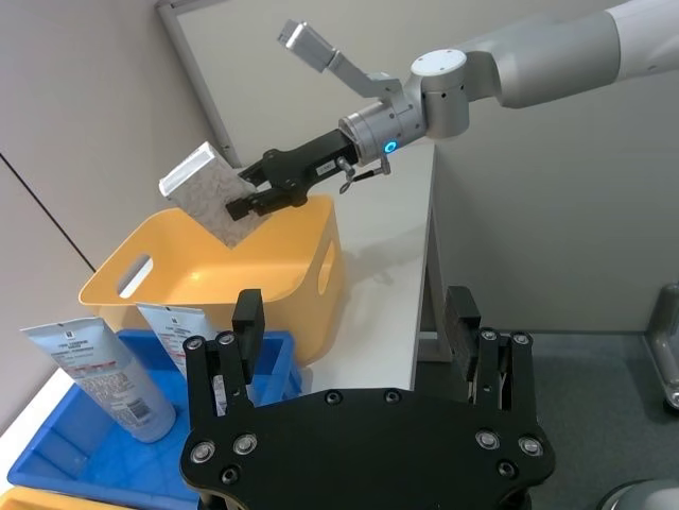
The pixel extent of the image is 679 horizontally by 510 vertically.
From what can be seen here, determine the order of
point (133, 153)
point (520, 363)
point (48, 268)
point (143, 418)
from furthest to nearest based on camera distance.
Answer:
point (133, 153) > point (48, 268) > point (143, 418) > point (520, 363)

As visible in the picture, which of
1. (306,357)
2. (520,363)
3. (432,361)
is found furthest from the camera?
(432,361)

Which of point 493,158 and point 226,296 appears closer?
point 226,296

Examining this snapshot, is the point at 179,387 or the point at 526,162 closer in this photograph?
the point at 179,387

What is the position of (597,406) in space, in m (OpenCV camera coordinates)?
(0.651, 0.379, 1.038)

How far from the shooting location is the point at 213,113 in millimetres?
875

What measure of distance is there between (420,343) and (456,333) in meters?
1.08

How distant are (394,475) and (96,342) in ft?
1.11

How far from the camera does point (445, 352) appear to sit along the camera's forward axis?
118.5 cm

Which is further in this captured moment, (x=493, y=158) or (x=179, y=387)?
(x=493, y=158)

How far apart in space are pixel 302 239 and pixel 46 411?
367mm

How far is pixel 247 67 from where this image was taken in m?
0.80

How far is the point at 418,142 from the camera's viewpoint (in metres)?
0.89

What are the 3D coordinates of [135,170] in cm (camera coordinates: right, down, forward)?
(-33.7, -14.1, 68.8)

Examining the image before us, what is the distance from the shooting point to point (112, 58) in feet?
2.14

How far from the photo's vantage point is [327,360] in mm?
484

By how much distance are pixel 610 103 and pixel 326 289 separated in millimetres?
638

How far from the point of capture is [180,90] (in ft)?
2.68

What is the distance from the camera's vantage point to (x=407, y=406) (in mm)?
121

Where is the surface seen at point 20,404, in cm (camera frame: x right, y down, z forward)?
(-37.8, 17.7, 49.1)

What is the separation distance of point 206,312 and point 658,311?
3.647ft

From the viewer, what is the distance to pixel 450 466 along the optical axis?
104 millimetres

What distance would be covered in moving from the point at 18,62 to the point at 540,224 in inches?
37.45
